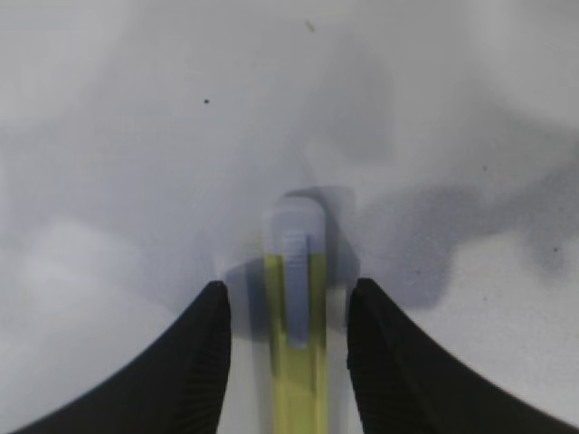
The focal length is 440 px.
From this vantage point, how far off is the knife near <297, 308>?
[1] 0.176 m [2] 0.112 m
2
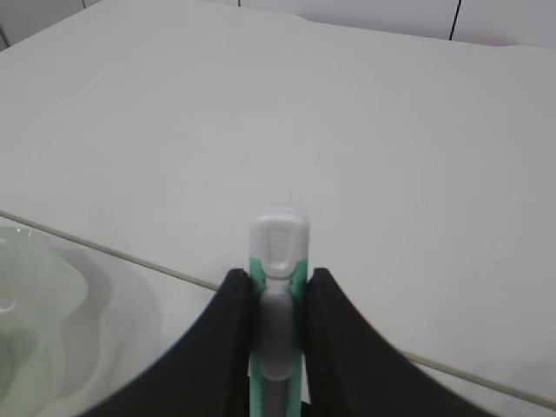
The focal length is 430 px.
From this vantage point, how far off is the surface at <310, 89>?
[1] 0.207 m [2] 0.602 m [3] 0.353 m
2
